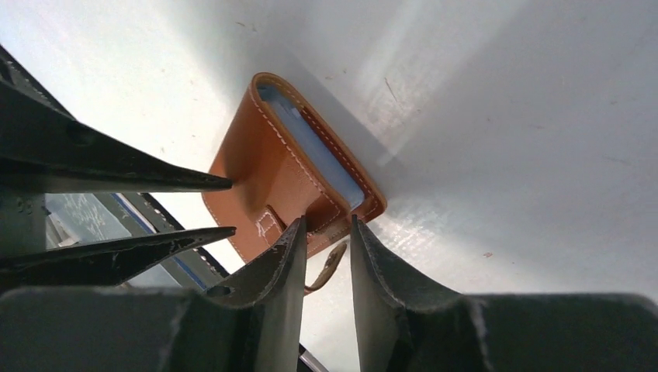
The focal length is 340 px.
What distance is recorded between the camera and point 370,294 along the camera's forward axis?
0.257 feet

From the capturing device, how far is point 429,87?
0.370ft

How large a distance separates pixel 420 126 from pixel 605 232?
6.8 cm

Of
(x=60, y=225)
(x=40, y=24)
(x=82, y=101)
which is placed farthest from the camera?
(x=60, y=225)

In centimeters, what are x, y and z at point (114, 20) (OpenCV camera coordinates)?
(-13.2, -10.1, 20.1)

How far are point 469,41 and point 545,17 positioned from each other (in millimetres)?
19

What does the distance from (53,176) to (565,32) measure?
0.480ft

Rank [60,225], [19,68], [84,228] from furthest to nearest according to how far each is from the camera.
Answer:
[60,225], [84,228], [19,68]

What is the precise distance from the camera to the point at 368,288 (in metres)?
0.08

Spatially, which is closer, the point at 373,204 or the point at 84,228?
the point at 373,204

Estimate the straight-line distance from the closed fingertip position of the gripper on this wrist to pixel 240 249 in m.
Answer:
0.07

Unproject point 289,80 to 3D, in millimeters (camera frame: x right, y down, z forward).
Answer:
(-19, -46, 146)

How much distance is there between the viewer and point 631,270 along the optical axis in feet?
0.35

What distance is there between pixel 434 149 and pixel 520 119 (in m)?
0.03

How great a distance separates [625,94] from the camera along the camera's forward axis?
0.277 ft

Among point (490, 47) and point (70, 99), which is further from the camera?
point (70, 99)

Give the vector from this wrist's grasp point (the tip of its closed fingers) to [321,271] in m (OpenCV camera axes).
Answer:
(-0.004, 0.031, 0.036)

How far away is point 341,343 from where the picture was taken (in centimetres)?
25.4

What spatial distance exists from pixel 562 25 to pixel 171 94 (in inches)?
7.94

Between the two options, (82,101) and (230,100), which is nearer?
(230,100)

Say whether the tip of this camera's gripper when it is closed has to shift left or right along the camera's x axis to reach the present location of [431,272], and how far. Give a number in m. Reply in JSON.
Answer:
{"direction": "right", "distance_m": 0.049}

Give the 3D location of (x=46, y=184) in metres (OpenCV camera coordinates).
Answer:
(-0.092, 0.000, 0.106)

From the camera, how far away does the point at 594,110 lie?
0.09 metres

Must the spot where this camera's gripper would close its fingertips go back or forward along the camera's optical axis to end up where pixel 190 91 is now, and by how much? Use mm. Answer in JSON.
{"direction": "forward", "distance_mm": 44}

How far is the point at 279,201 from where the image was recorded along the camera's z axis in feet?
0.51

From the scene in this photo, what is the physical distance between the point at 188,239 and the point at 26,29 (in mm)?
297

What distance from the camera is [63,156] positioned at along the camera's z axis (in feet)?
0.32
